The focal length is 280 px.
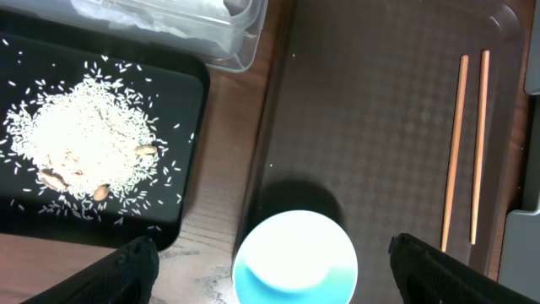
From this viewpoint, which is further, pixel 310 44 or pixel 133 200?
pixel 310 44

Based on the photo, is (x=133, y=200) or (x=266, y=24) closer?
(x=133, y=200)

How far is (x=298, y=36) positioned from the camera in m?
0.309

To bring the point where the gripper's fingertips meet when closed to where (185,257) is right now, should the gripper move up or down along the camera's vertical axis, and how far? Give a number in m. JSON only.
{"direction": "down", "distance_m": 0.077}

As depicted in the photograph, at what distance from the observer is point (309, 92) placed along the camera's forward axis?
12.21 inches

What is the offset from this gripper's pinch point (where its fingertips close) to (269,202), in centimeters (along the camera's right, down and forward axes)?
(-0.2, 2.1, 20.6)

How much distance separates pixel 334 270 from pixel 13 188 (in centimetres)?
32.9

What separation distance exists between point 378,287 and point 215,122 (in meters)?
0.265

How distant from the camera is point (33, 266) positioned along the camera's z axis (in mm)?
266

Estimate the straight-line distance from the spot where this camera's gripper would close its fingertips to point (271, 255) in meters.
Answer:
0.212

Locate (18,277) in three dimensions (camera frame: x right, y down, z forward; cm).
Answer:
(-24.7, 12.1, 26.4)

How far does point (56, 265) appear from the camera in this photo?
26.9 cm

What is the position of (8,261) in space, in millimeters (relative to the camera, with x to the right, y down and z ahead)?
(-256, 105, 263)

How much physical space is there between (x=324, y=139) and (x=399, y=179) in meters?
0.104

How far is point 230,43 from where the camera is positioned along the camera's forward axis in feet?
0.889

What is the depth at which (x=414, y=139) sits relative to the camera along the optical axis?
32.9cm

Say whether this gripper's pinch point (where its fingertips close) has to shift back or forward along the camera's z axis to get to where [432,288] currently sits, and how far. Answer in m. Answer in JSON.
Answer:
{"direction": "back", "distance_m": 0.022}

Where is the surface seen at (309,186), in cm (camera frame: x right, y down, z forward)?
(4.1, 3.8, 30.8)

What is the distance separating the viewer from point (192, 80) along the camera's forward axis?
0.292 meters

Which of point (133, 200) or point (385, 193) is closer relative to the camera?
point (133, 200)

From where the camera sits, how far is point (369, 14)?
32.3 cm

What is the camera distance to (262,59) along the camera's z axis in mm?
304

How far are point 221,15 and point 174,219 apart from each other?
20.1 cm

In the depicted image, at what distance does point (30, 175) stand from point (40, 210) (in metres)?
0.036

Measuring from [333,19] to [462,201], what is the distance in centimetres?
27.2
